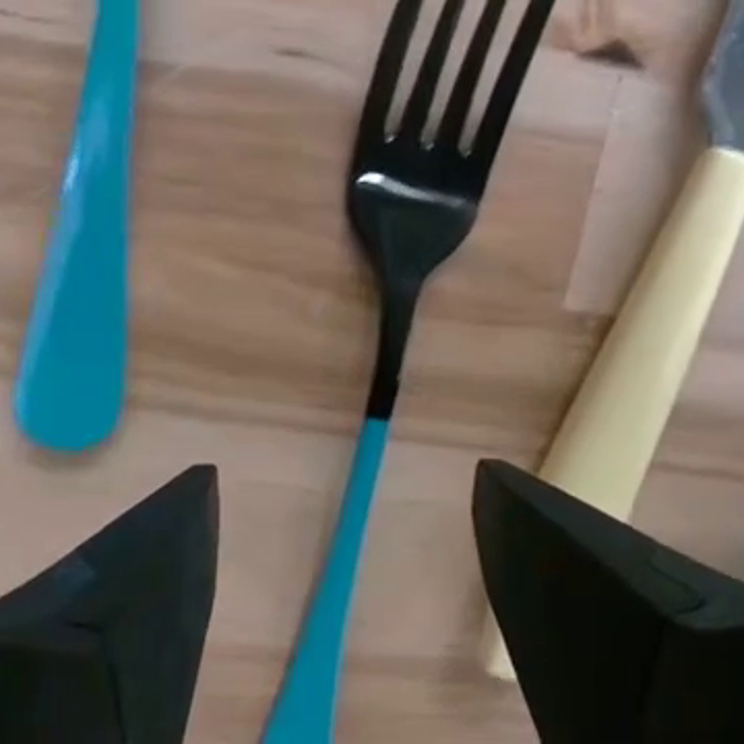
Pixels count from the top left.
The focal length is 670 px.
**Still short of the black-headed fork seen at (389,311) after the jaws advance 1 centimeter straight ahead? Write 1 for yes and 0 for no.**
1

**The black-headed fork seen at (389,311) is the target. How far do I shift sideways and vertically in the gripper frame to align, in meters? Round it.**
right: 0.01 meters, up: 0.02 meters

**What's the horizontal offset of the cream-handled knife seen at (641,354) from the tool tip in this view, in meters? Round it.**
right: 0.06 meters

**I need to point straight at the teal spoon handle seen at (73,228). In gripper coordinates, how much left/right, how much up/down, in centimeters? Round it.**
left: 5 centimeters, up: 4 centimeters

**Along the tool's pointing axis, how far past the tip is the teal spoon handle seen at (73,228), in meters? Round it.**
0.03 meters

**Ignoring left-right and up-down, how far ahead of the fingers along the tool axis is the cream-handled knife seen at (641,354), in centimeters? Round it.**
3 centimeters

